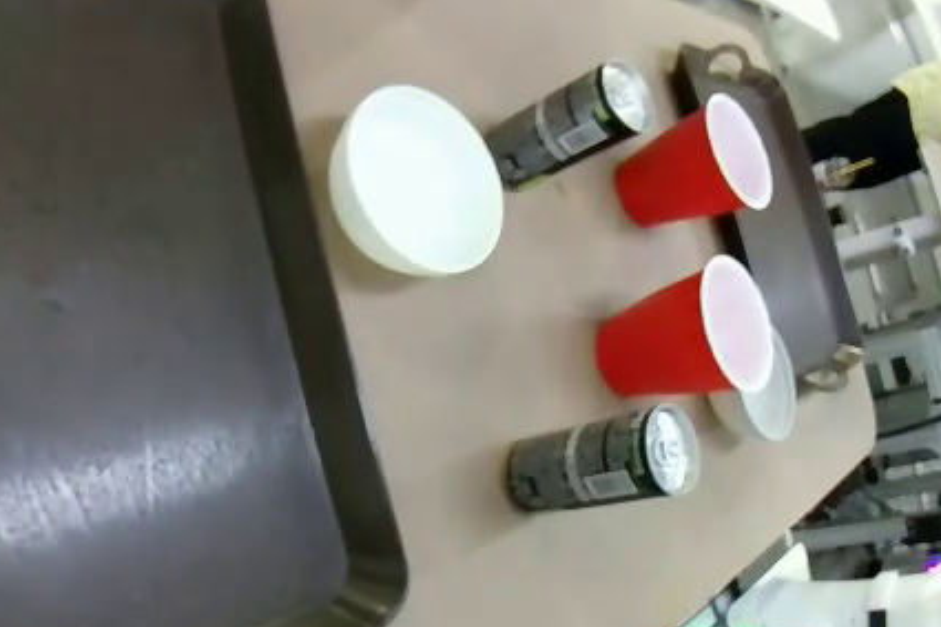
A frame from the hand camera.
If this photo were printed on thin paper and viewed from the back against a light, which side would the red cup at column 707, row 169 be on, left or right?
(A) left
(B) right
(A) left
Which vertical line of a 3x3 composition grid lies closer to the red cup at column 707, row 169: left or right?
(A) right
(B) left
(A) right
